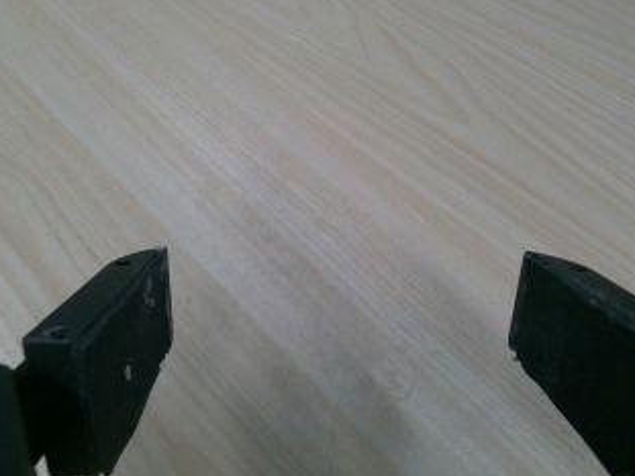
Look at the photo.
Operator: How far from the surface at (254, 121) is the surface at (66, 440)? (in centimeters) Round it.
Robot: 14 cm
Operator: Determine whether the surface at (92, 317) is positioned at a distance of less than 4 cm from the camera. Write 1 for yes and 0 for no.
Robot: 0
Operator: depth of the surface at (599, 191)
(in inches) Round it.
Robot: 7 in
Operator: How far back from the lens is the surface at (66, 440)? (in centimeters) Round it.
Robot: 6 cm
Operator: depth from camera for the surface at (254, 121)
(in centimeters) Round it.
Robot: 18 cm
